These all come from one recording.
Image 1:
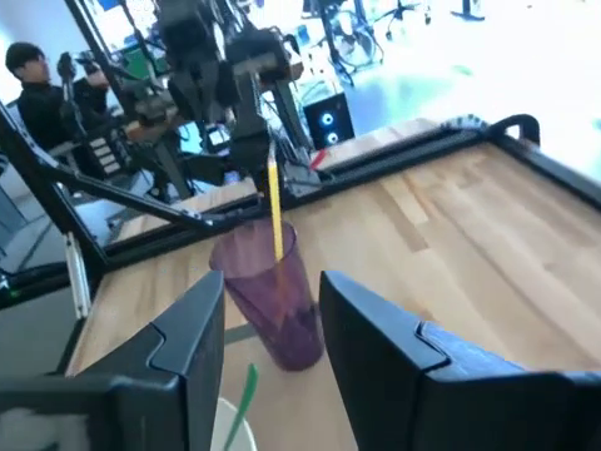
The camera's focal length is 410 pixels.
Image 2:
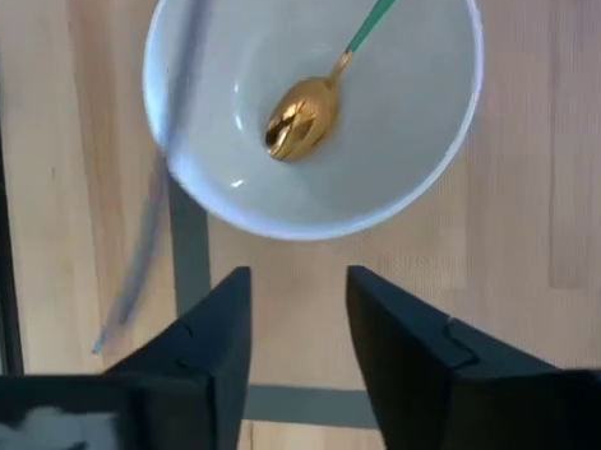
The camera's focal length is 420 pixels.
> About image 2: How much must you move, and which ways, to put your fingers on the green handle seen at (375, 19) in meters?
right: 0.039, up: 0.075 and forward: 0.116
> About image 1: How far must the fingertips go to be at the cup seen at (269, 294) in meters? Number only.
0.272
